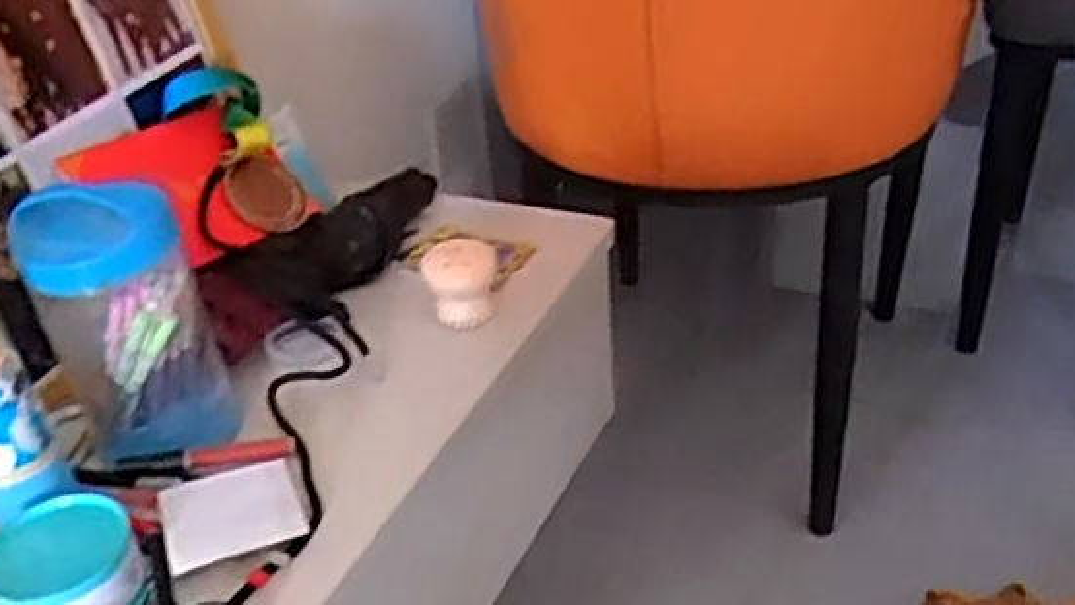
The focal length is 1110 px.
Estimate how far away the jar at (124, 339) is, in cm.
66.4
